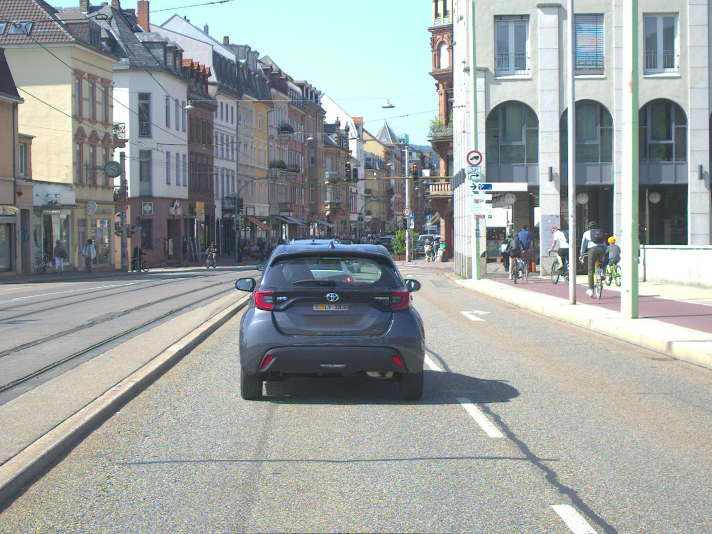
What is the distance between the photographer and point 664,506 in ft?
29.4

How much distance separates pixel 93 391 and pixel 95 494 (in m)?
5.57

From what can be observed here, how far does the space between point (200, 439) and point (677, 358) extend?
10.3 metres

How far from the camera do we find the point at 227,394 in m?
15.2

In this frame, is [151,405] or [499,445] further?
[151,405]

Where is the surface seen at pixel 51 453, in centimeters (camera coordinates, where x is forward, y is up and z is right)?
(1030, -125, -206)

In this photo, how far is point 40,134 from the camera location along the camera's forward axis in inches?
2882

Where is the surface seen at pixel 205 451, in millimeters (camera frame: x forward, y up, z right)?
(11043, -1329, -1088)

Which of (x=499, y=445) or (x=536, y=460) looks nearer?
(x=536, y=460)

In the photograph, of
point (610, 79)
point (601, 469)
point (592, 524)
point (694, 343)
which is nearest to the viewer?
point (592, 524)

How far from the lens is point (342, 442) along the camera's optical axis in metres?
11.6

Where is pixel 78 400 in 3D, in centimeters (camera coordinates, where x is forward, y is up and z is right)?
(1389, -121, -254)

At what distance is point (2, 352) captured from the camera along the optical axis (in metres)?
20.2

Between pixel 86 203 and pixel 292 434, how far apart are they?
67.2 metres

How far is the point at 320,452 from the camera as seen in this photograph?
36.5ft

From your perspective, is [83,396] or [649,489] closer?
[649,489]

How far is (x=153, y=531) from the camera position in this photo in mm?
7957

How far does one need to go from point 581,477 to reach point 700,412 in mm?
4280

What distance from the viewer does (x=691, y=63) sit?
58.7 meters

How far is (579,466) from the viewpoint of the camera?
10440 mm

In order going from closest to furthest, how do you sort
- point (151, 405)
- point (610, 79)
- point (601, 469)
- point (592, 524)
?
point (592, 524), point (601, 469), point (151, 405), point (610, 79)

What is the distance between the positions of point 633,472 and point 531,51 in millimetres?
55740

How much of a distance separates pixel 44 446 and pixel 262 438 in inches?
72.5
